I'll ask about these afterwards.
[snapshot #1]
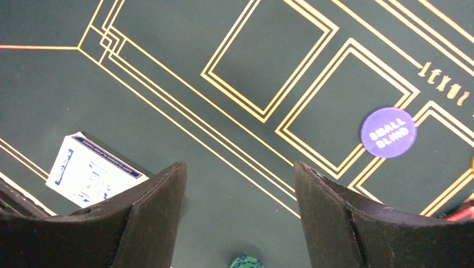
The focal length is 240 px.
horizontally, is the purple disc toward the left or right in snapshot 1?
right
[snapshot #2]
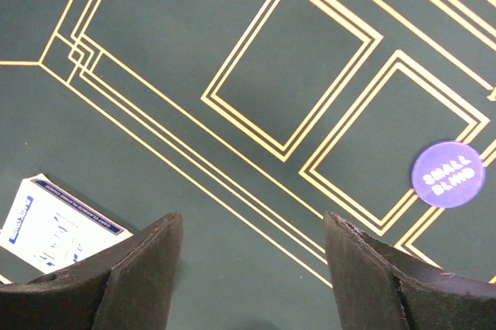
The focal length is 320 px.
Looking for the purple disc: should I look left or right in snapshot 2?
right
